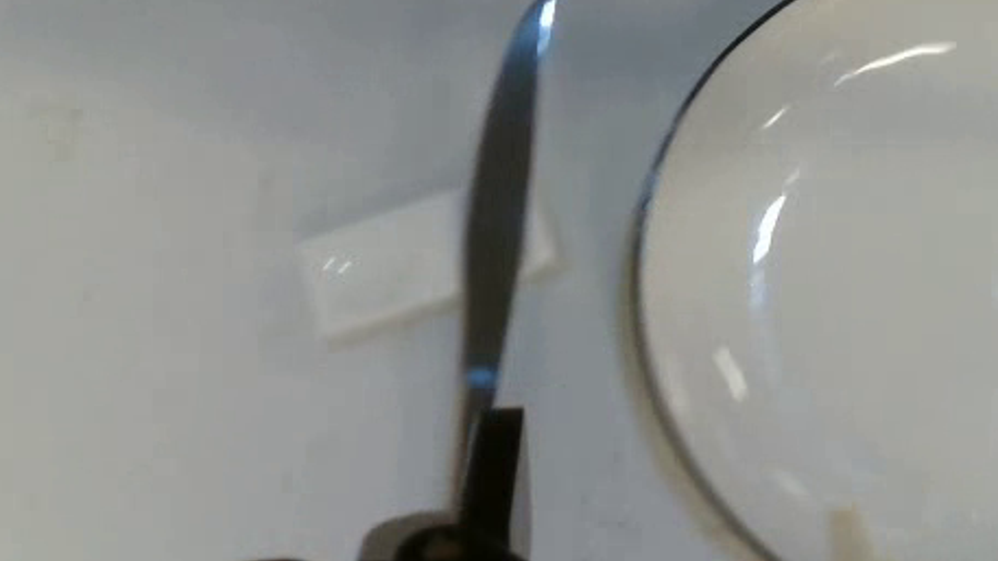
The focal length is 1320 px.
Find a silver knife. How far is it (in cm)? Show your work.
Location: (496, 208)
Opposite edges: (467, 239), (521, 246)
Size in the image = √((521 − 467)² + (246 − 239)²) = 54 px
True size ≈ 1.6 cm
Distance from the camera = focal length × true size / size in the image = 1320 × 1.6 / 54 = 39.1 cm
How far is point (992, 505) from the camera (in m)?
0.342
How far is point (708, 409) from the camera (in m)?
0.340
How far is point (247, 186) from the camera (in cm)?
40.1
